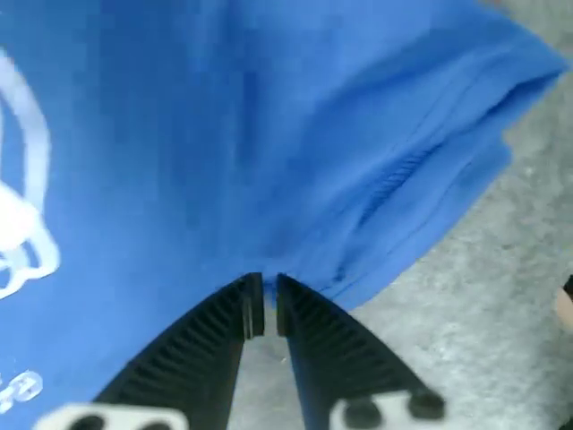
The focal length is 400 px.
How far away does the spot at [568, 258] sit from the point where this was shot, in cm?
17.4 centimeters.
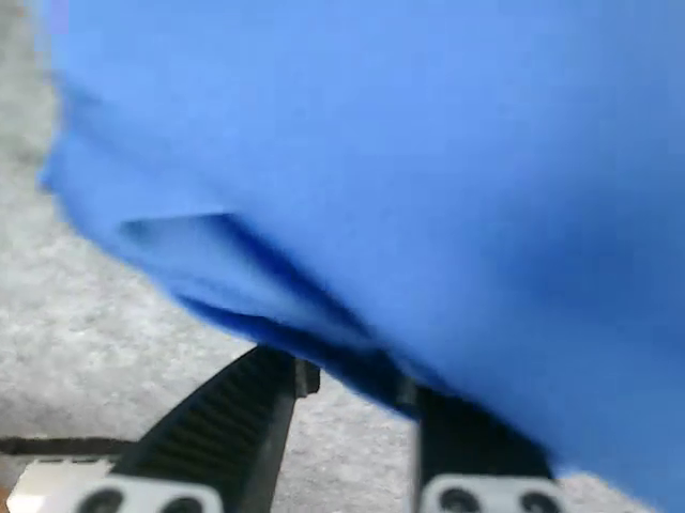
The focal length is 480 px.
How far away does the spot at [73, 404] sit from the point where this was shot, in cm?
15.9 centimeters.
